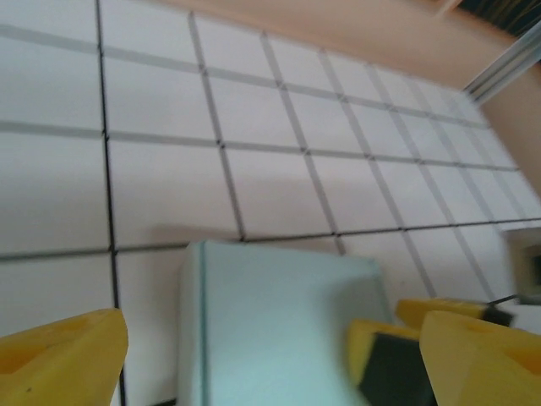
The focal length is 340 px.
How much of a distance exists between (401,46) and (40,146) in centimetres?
57.0

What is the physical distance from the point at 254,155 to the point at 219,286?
16.3 cm

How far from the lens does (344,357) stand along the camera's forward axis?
216mm

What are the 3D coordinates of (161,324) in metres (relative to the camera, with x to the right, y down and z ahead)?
(-0.070, 0.078, 0.217)

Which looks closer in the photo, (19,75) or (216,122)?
(19,75)

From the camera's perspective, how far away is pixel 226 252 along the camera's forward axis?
21.6 centimetres

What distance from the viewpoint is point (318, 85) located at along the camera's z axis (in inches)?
17.61

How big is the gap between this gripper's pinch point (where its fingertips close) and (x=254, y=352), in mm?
110

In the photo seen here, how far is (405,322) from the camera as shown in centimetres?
26.9

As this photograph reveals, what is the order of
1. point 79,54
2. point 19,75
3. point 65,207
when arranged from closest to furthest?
point 65,207 < point 19,75 < point 79,54

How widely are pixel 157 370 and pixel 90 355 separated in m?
0.146

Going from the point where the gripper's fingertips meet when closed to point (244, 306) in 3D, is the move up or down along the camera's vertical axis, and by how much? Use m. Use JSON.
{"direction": "down", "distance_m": 0.027}

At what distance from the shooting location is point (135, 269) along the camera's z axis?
0.227 metres

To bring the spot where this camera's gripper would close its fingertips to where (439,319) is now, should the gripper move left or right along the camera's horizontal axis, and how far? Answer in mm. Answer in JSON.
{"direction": "right", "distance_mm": 42}

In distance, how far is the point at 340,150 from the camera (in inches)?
15.68

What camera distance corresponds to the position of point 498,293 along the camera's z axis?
1.314 ft

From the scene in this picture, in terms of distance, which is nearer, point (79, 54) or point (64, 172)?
point (64, 172)

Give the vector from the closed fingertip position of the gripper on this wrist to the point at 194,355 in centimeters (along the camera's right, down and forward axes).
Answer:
(-4.2, 4.8, 8.8)

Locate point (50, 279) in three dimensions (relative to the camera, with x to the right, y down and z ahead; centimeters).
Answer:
(-13.3, 4.5, 20.2)

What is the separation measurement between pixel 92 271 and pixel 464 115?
67.5 centimetres

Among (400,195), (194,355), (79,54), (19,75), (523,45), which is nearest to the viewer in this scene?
(194,355)

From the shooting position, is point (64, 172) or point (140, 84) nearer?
point (64, 172)

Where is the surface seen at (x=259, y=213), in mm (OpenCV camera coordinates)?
(-8, 8, 298)

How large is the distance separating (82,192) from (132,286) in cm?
7.7

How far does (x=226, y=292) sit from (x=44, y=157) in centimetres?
16.4

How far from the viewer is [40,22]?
0.963ft

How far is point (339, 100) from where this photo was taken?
1.488 feet
